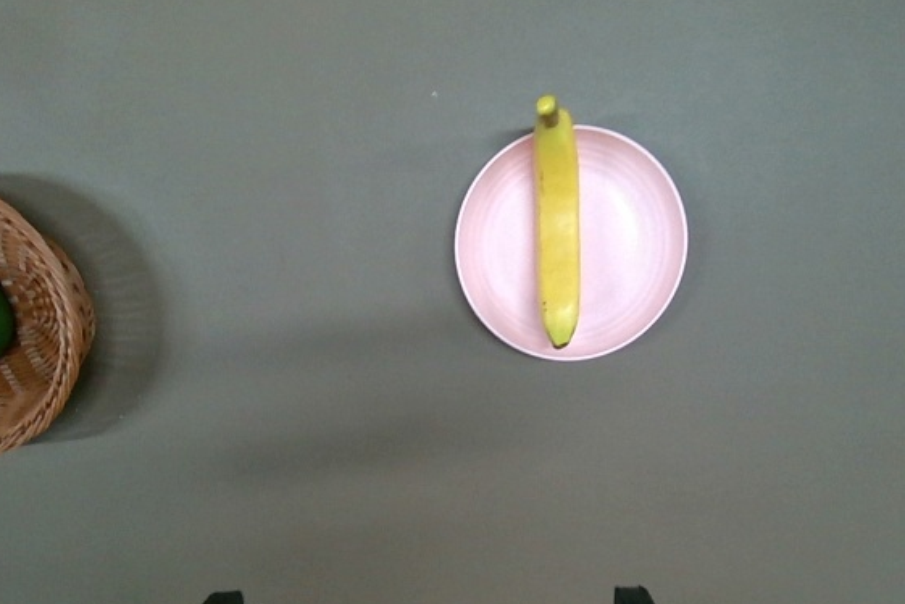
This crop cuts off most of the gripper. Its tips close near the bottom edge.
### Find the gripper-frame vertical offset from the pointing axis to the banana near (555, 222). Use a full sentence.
The TCP, moving up or down in the tool frame to center on the banana near (555, 222), needs to go 139 mm up.

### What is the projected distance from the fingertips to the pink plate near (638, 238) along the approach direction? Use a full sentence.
The forward distance from the fingertips along the tool axis to the pink plate near (638, 238) is 397 mm.

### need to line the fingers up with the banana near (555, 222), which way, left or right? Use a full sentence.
With the gripper as reference, the banana near (555, 222) sits to the right.

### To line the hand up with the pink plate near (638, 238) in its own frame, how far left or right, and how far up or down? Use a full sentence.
The sideways and vertical offset from the gripper's axis to the pink plate near (638, 238) is 160 mm to the right and 130 mm up.

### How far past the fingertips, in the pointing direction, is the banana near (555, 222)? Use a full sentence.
The approach-axis offset between the TCP and the banana near (555, 222) is 359 mm.

